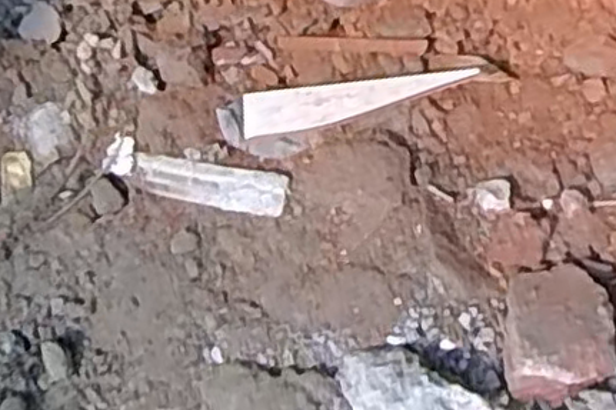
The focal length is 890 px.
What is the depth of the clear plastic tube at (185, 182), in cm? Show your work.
Edges: (104, 156), (287, 201)
Real span ≈ 8.9 cm
Span in pixels = √((287 - 104)² + (201 - 156)²) = 188 px
Depth = focal length · real span / span in pixels = 890 · 8.9 / 188 = 42.1 cm
